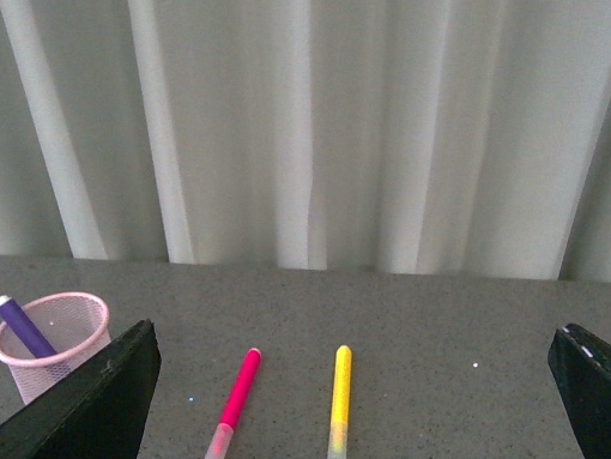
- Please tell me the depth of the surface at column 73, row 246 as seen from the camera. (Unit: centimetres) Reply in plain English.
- It's about 68.6 cm away.
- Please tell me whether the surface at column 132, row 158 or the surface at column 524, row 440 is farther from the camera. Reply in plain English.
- I think the surface at column 132, row 158.
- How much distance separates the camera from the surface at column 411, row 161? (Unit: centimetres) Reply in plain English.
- I'd estimate 58.3 cm.
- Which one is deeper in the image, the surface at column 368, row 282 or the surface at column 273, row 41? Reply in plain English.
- The surface at column 368, row 282 is deeper.
